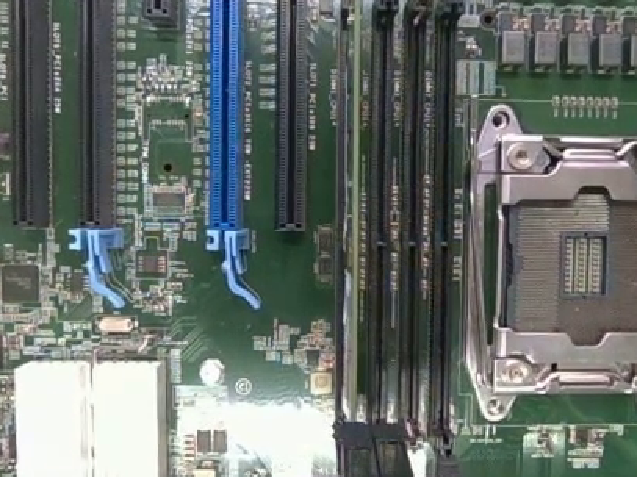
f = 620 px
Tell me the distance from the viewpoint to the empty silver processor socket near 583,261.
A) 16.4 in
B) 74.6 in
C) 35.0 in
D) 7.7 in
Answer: D
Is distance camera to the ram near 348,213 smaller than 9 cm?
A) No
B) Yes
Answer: A
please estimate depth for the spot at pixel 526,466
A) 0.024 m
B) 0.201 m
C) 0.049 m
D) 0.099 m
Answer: B
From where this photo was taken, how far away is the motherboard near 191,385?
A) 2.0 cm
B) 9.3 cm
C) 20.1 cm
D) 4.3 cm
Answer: C
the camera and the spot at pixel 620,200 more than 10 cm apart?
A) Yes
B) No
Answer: A
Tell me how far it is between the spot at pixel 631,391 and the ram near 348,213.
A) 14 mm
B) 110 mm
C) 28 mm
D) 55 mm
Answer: B
